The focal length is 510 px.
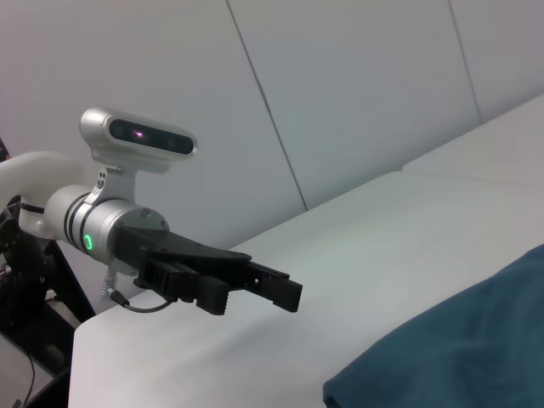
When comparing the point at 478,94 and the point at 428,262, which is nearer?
the point at 428,262

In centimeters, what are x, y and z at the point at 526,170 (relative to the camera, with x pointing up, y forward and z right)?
(4.8, 69.2, 33.1)

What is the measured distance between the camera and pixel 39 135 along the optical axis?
2.603 feet

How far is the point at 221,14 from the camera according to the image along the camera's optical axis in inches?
32.74

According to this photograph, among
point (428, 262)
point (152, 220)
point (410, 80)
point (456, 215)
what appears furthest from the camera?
point (410, 80)

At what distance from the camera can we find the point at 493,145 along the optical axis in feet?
2.765

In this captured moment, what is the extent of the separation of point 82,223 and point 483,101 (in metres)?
0.828

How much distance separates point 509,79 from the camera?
3.321ft

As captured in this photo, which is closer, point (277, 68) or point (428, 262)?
point (428, 262)

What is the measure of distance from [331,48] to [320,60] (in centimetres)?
2.8

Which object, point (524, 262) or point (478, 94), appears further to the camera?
point (478, 94)

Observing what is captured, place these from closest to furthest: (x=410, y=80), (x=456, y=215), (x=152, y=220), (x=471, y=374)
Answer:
(x=471, y=374) → (x=152, y=220) → (x=456, y=215) → (x=410, y=80)

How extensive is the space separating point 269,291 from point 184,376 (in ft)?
0.632

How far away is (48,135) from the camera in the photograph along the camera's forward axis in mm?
797

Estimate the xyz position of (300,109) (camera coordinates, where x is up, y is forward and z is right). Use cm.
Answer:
(17.1, 90.5, 4.1)

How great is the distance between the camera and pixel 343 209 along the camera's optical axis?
0.837m

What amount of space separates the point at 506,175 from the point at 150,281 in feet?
1.729

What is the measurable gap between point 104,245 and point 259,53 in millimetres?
543

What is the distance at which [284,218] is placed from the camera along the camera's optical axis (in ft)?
3.080

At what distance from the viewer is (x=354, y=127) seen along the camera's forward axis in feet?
3.086

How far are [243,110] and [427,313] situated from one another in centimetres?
52.5

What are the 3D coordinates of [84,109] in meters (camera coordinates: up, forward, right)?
(0.150, 0.803, -0.298)

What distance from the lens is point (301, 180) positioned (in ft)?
3.063
